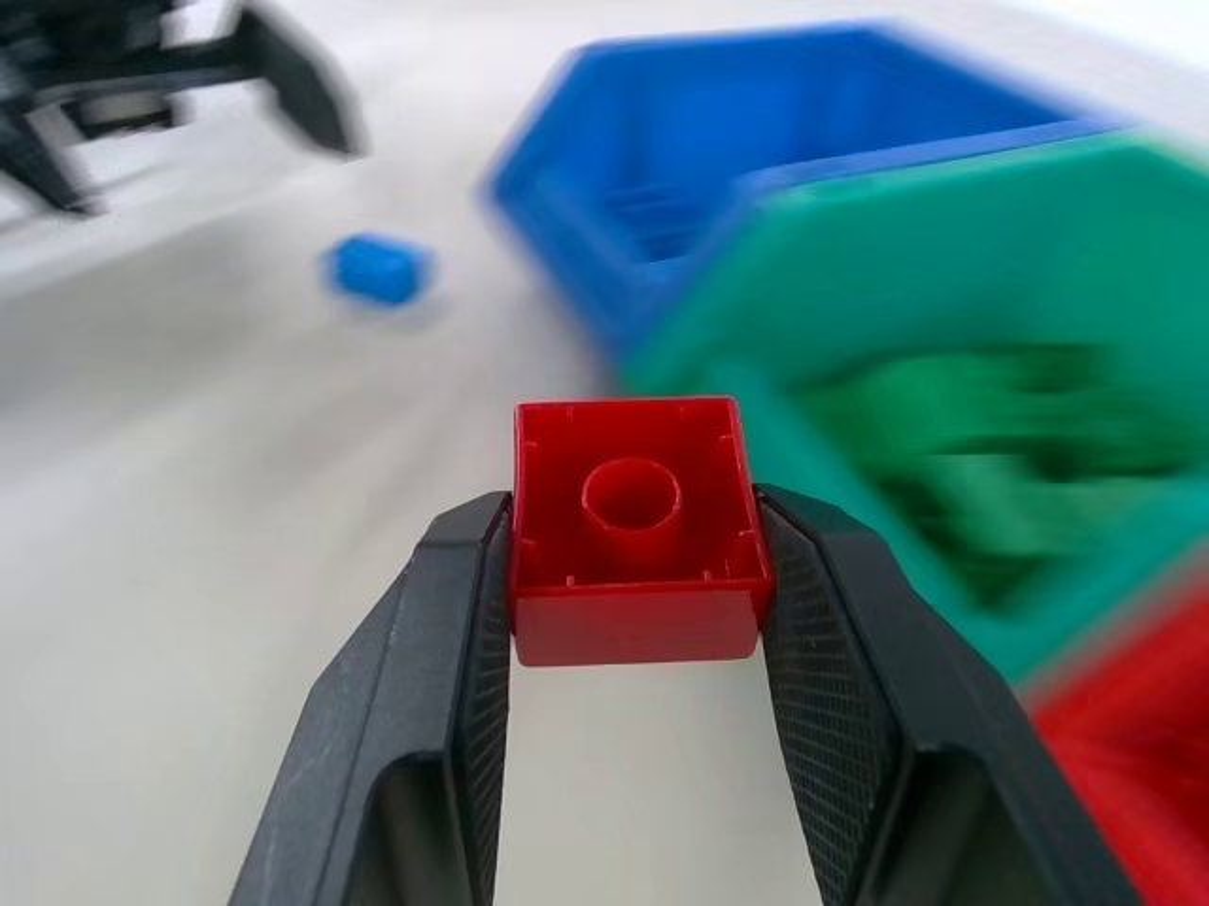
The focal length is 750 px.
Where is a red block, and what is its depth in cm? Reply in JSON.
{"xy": [641, 531], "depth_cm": 8.7}
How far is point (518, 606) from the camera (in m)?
0.086
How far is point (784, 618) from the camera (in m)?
0.082
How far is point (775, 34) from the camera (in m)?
0.290
